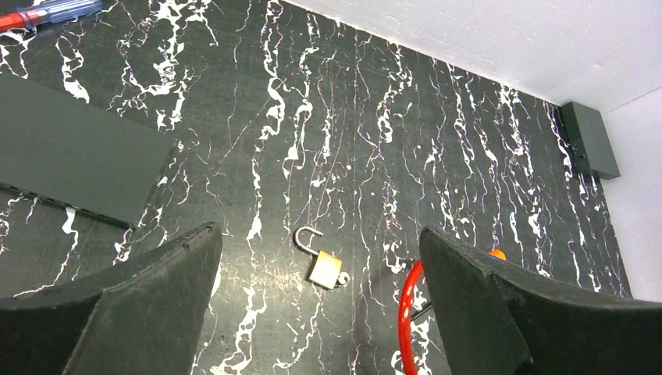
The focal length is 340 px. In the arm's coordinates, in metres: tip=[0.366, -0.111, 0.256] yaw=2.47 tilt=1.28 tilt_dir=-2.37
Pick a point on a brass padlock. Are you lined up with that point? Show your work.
Brass padlock: at (327, 276)
Going straight down, the gripper lands at: (230, 284)
Gap right in the picture ~ 0.107 m
Gap up in the picture ~ 0.012 m
Picture right, in the arm's axes = (cos(yaw), sin(yaw)) = (cos(2.47), sin(2.47)) = (-0.783, 0.622)
Picture up, in the arm's axes = (-sin(yaw), cos(yaw)) = (-0.622, -0.783)
Move = gap right * picture right + gap up * picture up = 0.107 * (-0.783, 0.622) + 0.012 * (-0.622, -0.783) = (-0.091, 0.057) m
Goal = tip + move = (0.366, -0.111) + (-0.091, 0.057) = (0.275, -0.054) m
Distance to move = sqrt((-0.091)**2 + 0.057**2) = 0.107 m
Lined up (within 0.02 m)? 0.107 >= 0.02, so no
